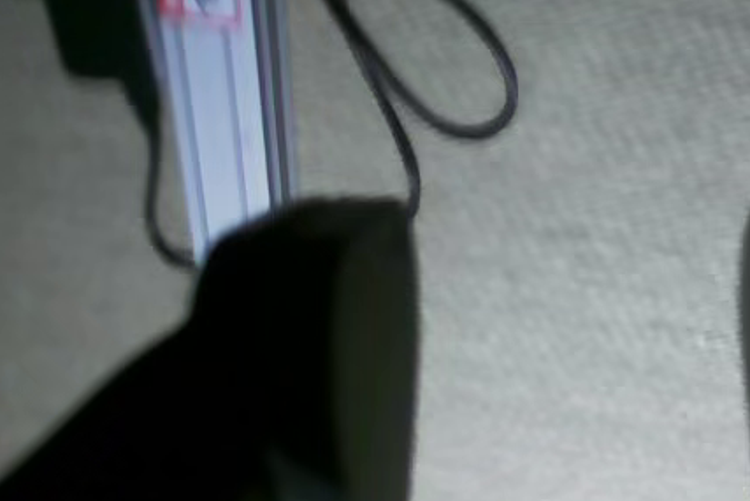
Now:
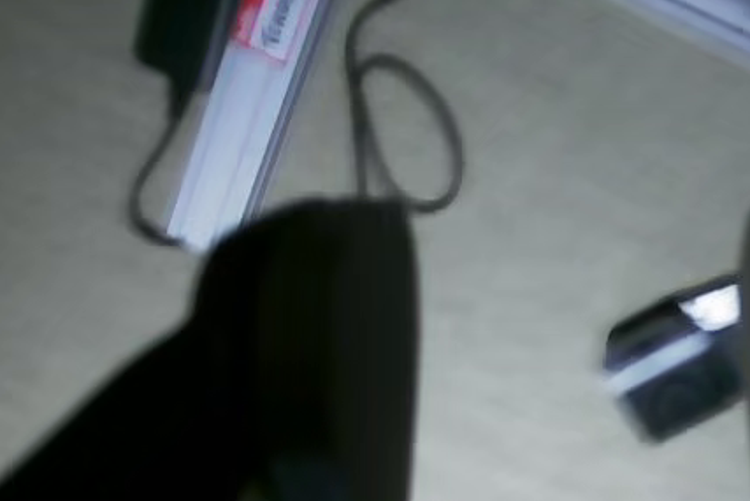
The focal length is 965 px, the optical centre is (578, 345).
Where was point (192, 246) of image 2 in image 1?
hidden
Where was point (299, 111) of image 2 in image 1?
[287, 64]
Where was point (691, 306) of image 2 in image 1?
out of view
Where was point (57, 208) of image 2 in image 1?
[81, 264]
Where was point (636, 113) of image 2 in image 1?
out of view
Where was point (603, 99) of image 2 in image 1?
out of view
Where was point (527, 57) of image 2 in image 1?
out of view
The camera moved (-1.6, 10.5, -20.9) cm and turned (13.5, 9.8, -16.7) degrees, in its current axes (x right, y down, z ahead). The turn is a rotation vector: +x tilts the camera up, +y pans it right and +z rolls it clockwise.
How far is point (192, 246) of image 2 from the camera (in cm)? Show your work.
In image 1: hidden, so can't triangulate
Depth by eye ≈ 87.2 cm
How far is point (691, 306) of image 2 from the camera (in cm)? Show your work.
In image 1: out of view, so can't triangulate
Depth by eye ≈ 91.4 cm
